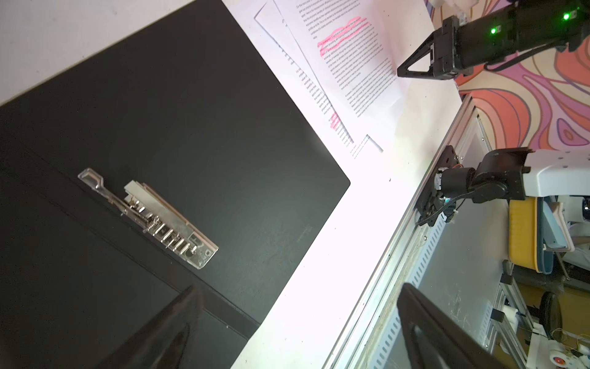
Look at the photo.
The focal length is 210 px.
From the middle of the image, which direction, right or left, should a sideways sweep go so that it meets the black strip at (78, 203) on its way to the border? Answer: left
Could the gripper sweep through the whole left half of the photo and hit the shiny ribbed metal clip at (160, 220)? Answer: yes
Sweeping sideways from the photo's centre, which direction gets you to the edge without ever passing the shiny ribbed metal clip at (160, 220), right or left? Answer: right
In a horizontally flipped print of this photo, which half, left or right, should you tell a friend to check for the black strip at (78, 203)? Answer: right
